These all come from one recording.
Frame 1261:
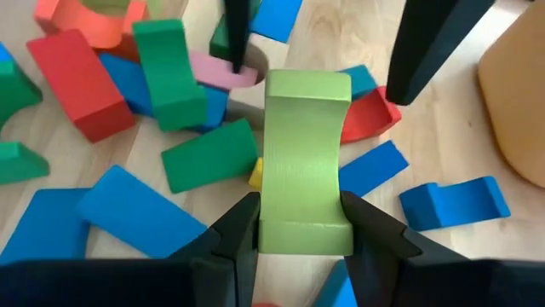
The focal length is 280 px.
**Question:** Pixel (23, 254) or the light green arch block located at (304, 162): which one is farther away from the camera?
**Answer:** Pixel (23, 254).

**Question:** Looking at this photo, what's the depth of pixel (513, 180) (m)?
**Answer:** Approximately 0.240 m.

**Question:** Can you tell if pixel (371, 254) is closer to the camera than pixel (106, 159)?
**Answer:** Yes.

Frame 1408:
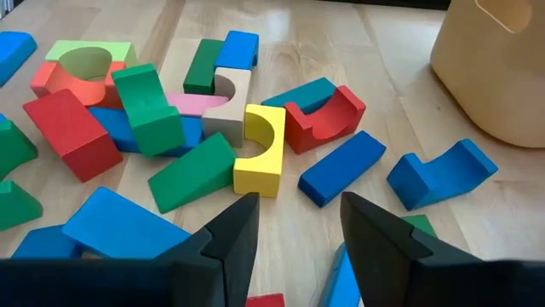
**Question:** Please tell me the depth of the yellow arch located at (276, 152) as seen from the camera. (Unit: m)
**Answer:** Approximately 0.179 m.

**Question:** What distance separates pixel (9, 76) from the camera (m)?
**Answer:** Approximately 0.241 m.

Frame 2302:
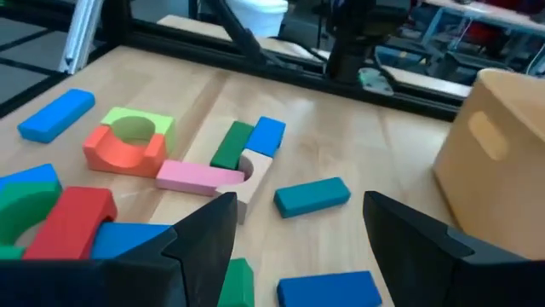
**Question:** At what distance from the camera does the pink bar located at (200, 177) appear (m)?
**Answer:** Approximately 0.246 m.

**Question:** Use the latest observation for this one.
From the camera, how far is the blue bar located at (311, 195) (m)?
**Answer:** Approximately 0.257 m.

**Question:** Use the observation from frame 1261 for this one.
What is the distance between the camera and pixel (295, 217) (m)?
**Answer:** Approximately 0.087 m.

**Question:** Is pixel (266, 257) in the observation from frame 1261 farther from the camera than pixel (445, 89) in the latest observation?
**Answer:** No.

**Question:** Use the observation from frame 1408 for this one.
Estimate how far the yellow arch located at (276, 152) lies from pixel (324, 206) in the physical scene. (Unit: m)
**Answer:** Approximately 0.051 m.

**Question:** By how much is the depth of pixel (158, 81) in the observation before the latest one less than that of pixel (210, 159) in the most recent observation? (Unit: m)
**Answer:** 0.083 m.

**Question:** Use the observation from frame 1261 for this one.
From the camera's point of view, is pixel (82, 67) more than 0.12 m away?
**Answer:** Yes.

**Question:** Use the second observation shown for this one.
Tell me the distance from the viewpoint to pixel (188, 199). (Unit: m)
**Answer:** Approximately 0.180 m.

